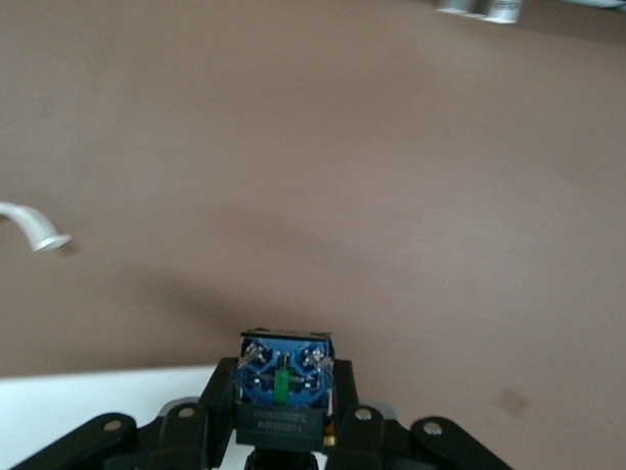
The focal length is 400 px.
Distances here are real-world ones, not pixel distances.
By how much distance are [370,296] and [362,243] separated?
0.062 meters

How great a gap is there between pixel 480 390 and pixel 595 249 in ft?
0.658

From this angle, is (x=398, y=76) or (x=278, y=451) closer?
(x=278, y=451)

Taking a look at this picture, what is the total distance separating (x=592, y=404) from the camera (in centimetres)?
41.4

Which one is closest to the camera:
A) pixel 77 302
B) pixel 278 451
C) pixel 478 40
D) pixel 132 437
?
pixel 132 437

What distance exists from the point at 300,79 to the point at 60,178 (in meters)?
0.347

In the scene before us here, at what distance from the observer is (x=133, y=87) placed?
52.7 centimetres

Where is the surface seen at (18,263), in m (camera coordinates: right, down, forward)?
(-0.395, 0.038, 0.524)

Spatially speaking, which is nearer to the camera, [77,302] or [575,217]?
[575,217]

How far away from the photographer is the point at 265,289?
1.557 feet

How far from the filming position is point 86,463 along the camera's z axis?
97mm

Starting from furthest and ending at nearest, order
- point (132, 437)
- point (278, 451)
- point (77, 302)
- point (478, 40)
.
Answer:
point (77, 302) → point (478, 40) → point (278, 451) → point (132, 437)

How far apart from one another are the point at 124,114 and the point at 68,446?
1.680 ft

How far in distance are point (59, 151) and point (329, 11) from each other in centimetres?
40.5

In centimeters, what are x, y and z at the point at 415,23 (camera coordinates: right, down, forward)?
(12.6, -25.9, 48.3)

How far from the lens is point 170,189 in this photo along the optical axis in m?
0.505

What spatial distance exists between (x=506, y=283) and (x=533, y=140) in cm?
16.8

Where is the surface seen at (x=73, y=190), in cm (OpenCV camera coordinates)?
(-31.9, -6.0, 52.3)

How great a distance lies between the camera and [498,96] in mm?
460

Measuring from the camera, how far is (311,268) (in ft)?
1.540

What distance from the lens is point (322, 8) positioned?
1.647 feet

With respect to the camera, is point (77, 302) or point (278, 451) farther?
point (77, 302)

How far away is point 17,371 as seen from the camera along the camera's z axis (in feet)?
1.670
